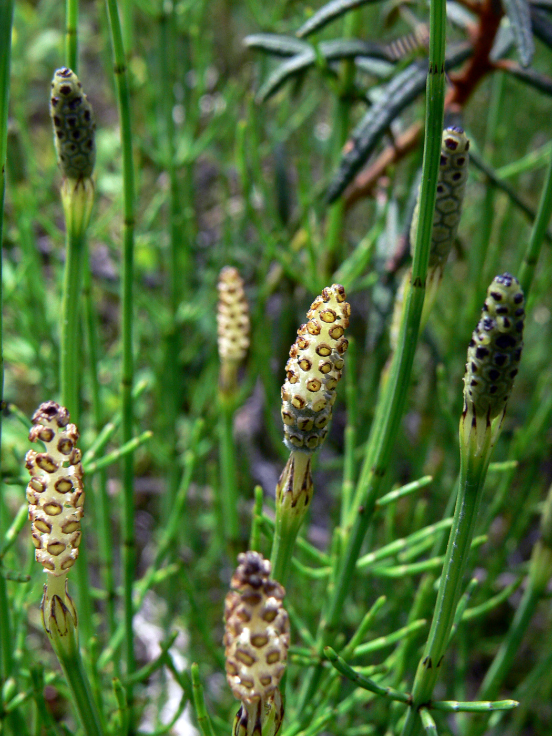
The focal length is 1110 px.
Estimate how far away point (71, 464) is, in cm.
15.1
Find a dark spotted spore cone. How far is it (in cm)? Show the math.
Pixel: (314, 371)
Opposite edges: (296, 450), (335, 283)
Size in the image = √((335 - 296)² + (450 - 283)²) = 171 px
Real size ≈ 2.4 cm
Distance = focal length × real size / size in the image = 1110 × 2.4 / 171 = 15.6 cm
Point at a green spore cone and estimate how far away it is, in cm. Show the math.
Pixel: (494, 348)
Opposite edges: (481, 416), (509, 274)
Size in the image = √((509 - 481)² + (416 - 274)²) = 145 px
Real size ≈ 1.9 cm
Distance = focal length × real size / size in the image = 1110 × 1.9 / 145 = 14.5 cm
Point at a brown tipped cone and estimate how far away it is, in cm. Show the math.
Pixel: (54, 489)
Opposite edges: (51, 401), (57, 575)
Size in the image = √((57 - 51)² + (575 - 401)²) = 174 px
Real size ≈ 2.4 cm
Distance = focal length × real size / size in the image = 1110 × 2.4 / 174 = 15.3 cm
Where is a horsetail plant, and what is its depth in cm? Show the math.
Pixel: (77, 226)
Opposite edges: (72, 71), (85, 636)
Size in the image = √((85 - 72)² + (636 - 71)²) = 565 px
Real size ≈ 9.5 cm
Distance = focal length × real size / size in the image = 1110 × 9.5 / 565 = 18.7 cm
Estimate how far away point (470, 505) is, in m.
0.161
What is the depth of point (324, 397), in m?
0.155
